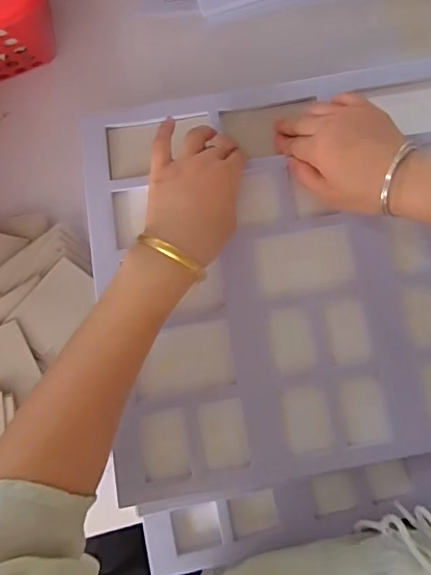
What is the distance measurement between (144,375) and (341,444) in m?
0.179

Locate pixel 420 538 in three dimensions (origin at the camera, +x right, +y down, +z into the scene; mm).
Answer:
(131, 154, 343)

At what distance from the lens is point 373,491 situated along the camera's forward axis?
46.0 centimetres

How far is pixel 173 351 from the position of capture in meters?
0.443

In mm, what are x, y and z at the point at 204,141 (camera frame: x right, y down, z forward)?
(-10, -125, 387)

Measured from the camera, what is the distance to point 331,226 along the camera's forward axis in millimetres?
436

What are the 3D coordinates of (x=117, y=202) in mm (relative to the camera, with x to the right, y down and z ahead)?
(-92, -82, 441)

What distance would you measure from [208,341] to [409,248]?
20.1 cm

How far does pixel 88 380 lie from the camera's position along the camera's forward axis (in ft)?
1.112

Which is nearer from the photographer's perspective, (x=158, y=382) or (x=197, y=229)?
(x=197, y=229)

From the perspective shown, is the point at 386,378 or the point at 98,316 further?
the point at 386,378

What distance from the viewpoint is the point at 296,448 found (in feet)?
1.445

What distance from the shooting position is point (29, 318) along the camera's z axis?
18.98 inches

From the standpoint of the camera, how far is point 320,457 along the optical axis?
0.441 metres

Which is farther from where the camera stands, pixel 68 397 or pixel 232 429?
pixel 232 429

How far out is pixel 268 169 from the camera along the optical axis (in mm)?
431

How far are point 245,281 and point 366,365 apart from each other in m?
0.128

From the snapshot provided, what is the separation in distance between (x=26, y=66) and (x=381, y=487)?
1.754ft

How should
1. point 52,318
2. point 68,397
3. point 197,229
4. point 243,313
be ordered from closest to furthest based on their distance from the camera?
point 68,397 < point 197,229 < point 243,313 < point 52,318

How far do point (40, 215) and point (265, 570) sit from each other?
37.2 centimetres

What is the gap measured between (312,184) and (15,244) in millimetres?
304

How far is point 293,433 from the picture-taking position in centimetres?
44.1

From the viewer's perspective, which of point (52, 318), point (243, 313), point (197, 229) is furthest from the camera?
point (52, 318)
